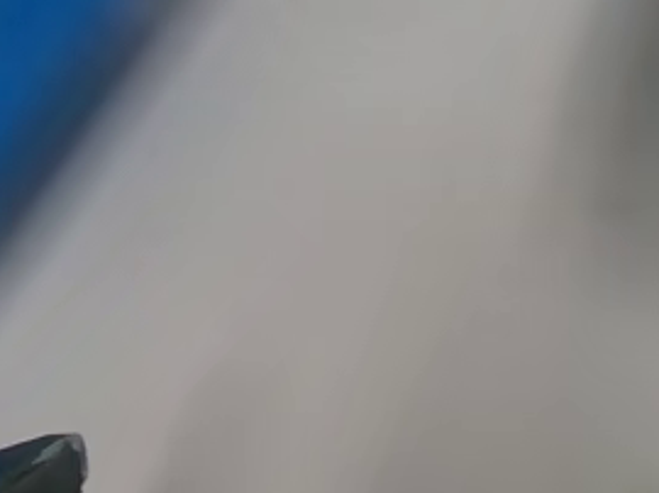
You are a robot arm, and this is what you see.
### Give the depth of point <550, 252> relative to the camera. Report lengths in centimeters.
17.5 centimetres

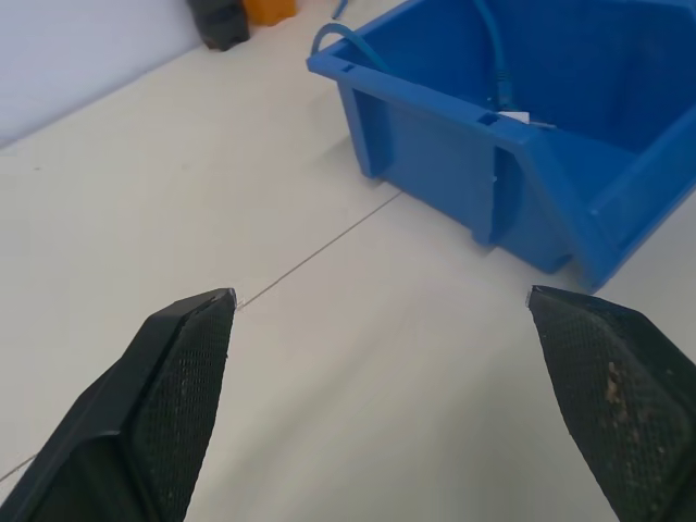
### Give the depth of point <356, 363> relative to the camera. Report lengths in centimeters.
20.8 centimetres

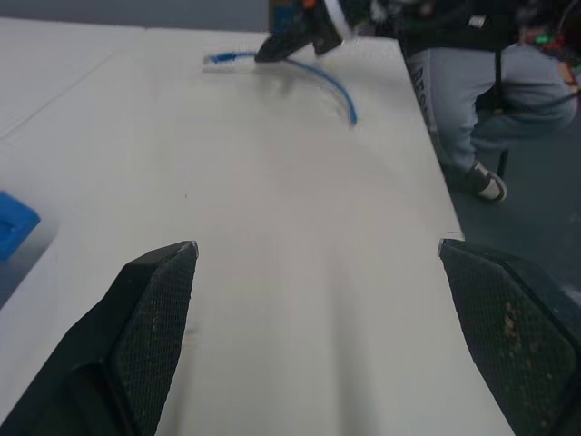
### Give the depth of point <353, 281> relative to the camera. Report lengths in centimeters.
21.1 centimetres

